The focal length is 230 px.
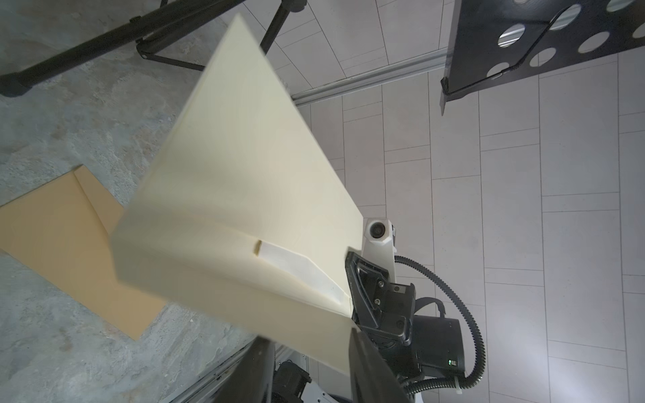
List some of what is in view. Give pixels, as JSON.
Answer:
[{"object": "letter paper", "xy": [297, 266]}]

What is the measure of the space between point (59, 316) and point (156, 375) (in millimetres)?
170

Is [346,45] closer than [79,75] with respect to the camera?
No

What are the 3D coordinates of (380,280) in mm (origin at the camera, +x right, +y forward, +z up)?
(83, 280, -81)

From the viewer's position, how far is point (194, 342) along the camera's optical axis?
0.42 metres

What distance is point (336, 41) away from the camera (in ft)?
1.90

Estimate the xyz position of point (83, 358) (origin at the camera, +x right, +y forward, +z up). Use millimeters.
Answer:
(-292, 284, -174)

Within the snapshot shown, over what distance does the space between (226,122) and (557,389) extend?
2.988 ft

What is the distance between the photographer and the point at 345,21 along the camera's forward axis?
0.53 metres

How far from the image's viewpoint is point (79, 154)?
11.32 inches

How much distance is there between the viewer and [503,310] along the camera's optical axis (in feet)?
1.96

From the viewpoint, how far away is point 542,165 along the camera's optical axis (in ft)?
1.83

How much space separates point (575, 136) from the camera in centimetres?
53.3

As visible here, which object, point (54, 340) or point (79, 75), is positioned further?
point (79, 75)

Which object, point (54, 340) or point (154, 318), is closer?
point (54, 340)

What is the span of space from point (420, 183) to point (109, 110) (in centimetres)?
70.7

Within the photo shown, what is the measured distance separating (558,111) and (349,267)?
2.281 feet

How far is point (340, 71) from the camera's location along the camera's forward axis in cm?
69.3
